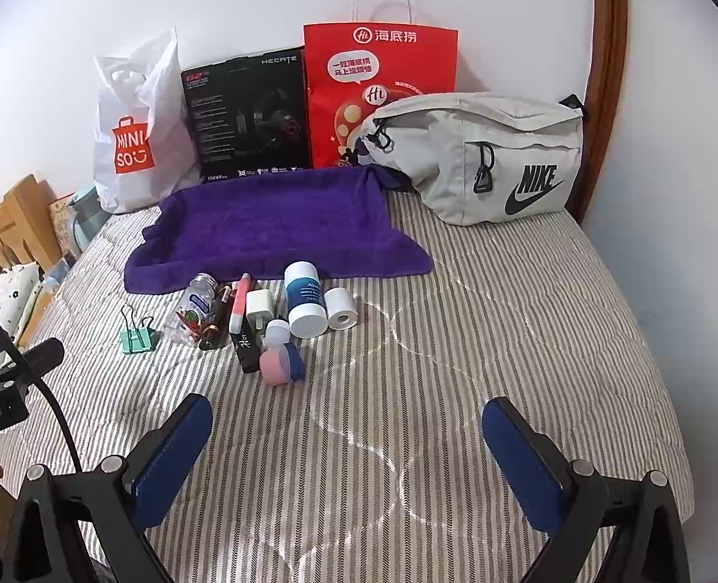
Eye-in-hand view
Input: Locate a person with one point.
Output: I don't see any person in this image.
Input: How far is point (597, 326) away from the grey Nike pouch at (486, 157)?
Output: It comes to 0.250 m.
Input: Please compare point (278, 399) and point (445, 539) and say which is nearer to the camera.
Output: Point (445, 539), I think.
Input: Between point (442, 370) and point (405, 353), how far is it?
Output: ~0.038 m
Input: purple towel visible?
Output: Yep
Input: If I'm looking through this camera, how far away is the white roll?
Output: Around 0.292 m.
